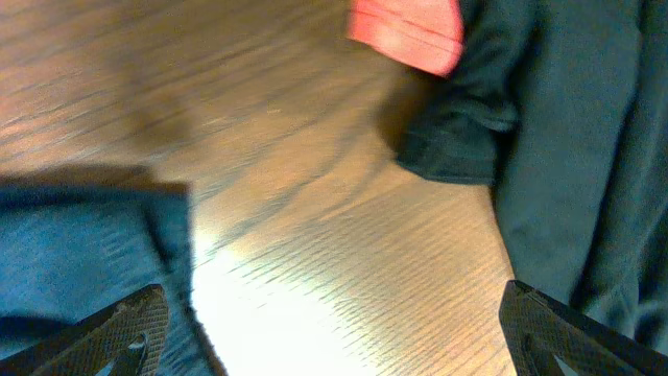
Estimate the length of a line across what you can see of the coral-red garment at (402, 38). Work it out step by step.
True span ≈ 5.5 cm
Edges: (351, 38), (462, 38)
Span in pixels = 462 − 351 = 111 px
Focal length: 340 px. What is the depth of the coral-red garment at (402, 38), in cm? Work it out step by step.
Distance = focal length × true span / span in pixels = 340 × 5.5 / 111 = 16.8 cm
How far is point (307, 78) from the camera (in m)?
0.163
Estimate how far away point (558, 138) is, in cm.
18.9
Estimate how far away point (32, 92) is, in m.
0.129
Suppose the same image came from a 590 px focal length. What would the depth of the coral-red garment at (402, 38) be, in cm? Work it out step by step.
Distance = focal length × true span / span in pixels = 590 × 5.5 / 111 = 29.2 cm
